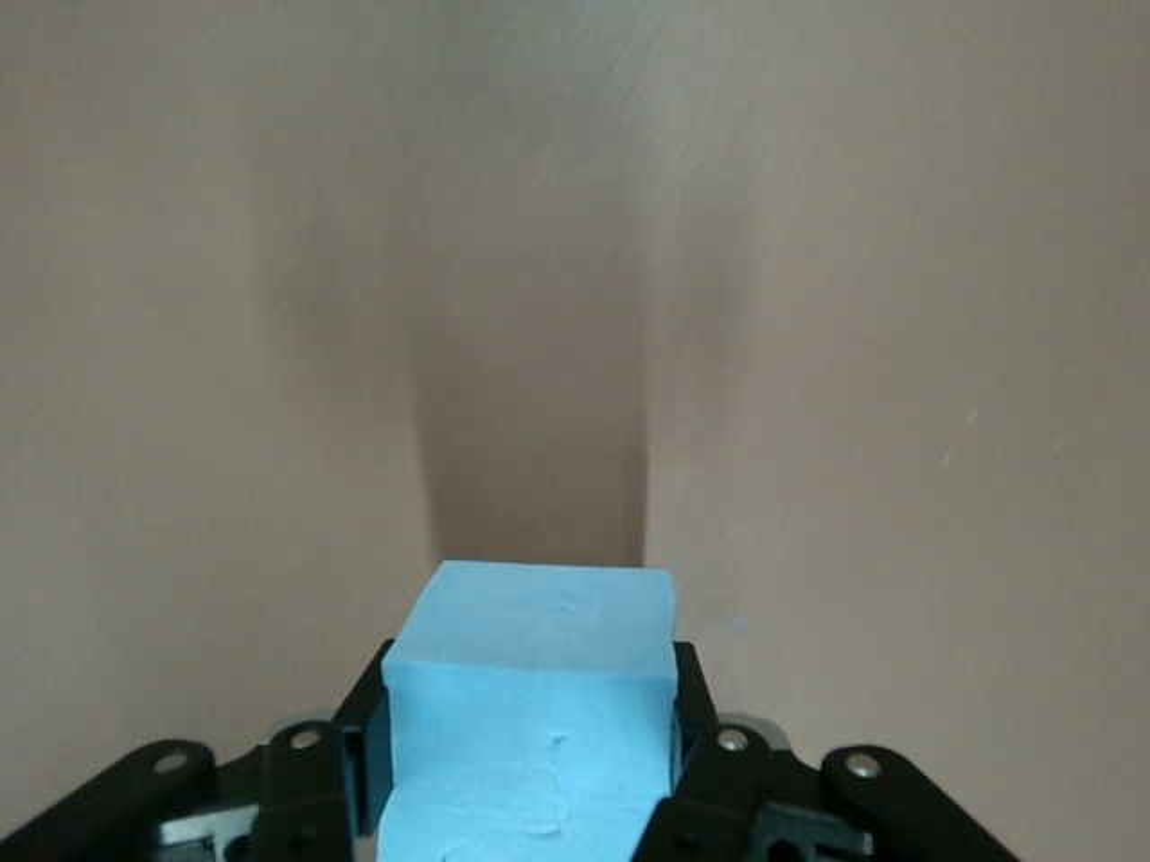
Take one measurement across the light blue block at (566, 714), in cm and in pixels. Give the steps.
True size ~ 5.3 cm
Edge pixels: (393, 711), (673, 717)
Size in the image = sqrt((673 - 393)**2 + (717 - 711)**2) = 280 px
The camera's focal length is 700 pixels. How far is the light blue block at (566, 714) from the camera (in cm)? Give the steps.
Distance from the camera = focal length * true size / size in the image = 700 * 5.3 / 280 = 13.2 cm
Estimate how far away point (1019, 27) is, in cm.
19.3
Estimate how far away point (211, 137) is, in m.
0.20
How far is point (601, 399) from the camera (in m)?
0.21
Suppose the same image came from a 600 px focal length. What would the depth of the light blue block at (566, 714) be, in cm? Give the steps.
Distance from the camera = focal length * true size / size in the image = 600 * 5.3 / 280 = 11.4 cm
